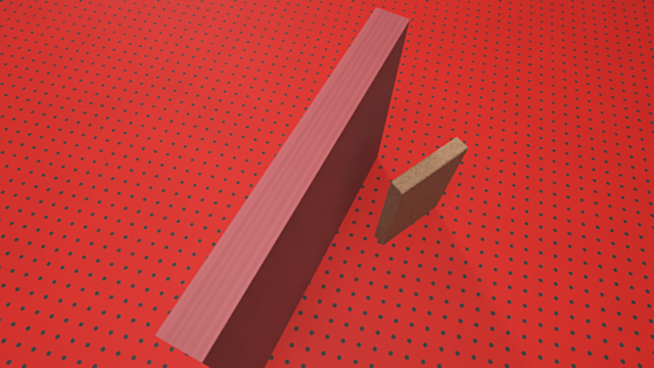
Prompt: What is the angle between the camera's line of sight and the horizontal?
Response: 61°

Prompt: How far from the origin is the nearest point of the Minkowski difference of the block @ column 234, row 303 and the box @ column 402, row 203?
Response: 1.1 inches

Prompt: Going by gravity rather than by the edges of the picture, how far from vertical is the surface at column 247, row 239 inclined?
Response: 90°

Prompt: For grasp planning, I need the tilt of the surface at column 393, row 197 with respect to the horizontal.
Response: 90°

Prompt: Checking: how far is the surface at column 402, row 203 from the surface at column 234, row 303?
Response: 5.5 inches

